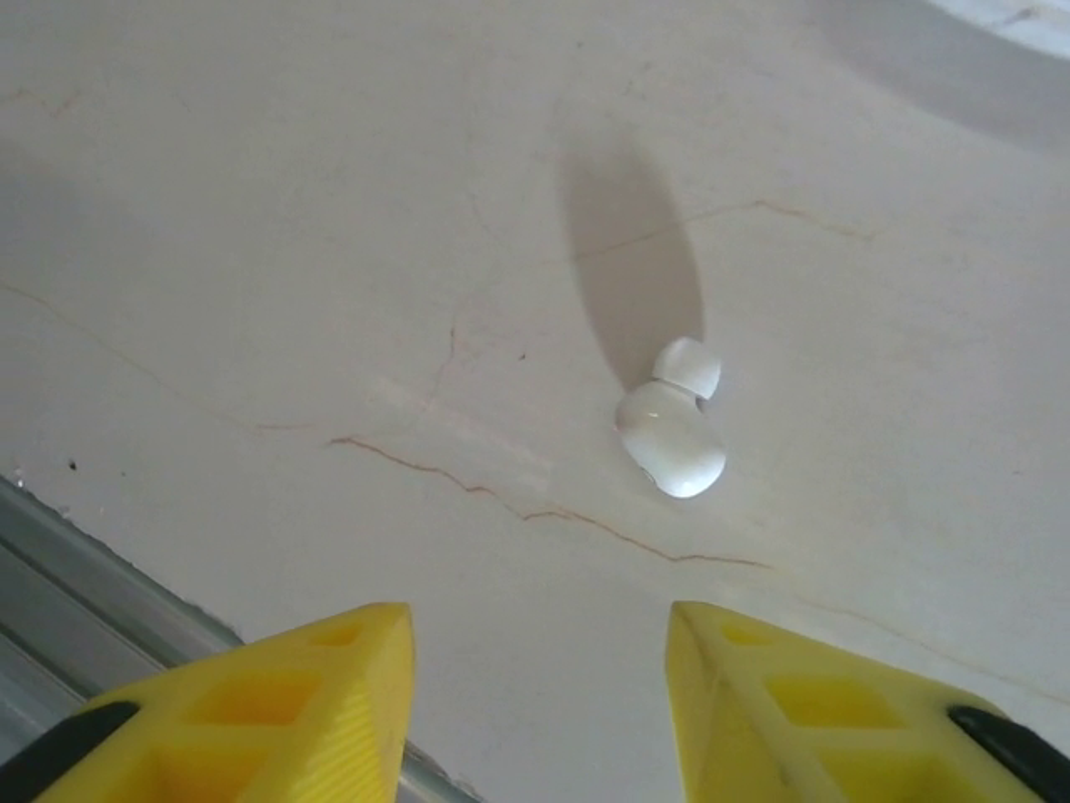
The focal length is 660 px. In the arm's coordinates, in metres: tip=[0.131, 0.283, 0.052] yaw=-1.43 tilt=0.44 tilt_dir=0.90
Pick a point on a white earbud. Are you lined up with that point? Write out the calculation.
White earbud: at (666, 435)
Spot straight below the gripper: (603, 540)
Error right in the image ≈ 0.014 m
Error up in the image ≈ 0.024 m
Image right, in the arm's axes = (cos(yaw), sin(yaw)) = (cos(-1.43), sin(-1.43)) = (0.140, -0.990)
Image up, in the arm's axes = (-sin(yaw), cos(yaw)) = (0.990, 0.140)
Move = error right * image right + error up * image up = 0.014 * (0.140, -0.990) + 0.024 * (0.990, 0.140) = (0.026, -0.011) m
New position = tip + move = (0.131, 0.283) + (0.026, -0.011) = (0.157, 0.272) m
Distance to move = sqrt(0.026^2 + (-0.011)^2) = 0.028 m
Lined up (within 0.02 m)? 0.028 >= 0.02, so no
